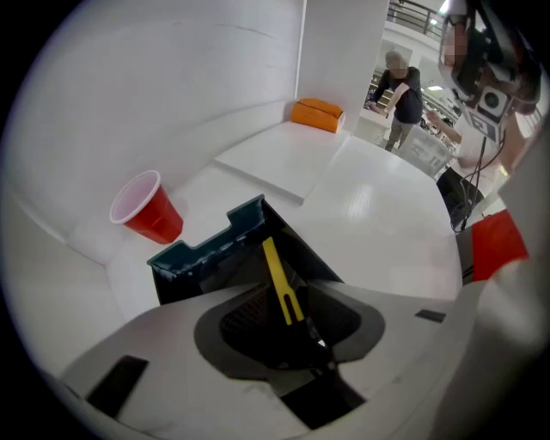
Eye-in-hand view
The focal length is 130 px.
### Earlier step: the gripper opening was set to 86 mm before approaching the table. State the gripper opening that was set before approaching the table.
86 mm

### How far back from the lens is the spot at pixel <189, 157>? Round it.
0.19 meters

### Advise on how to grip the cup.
Squeeze it gently by the sides so its thin wall doesn't buckle.

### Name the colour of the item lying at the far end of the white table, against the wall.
Orange

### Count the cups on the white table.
There is one cup on the white table.

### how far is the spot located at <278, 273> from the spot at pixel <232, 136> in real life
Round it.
0.29 meters

